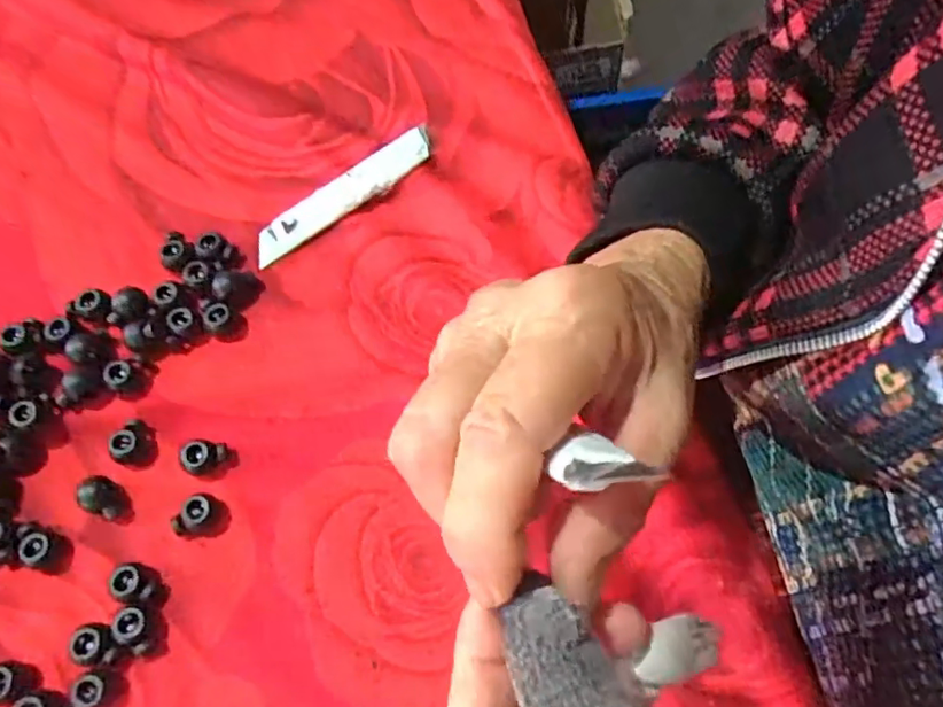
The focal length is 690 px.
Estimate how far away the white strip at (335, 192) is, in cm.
34.0
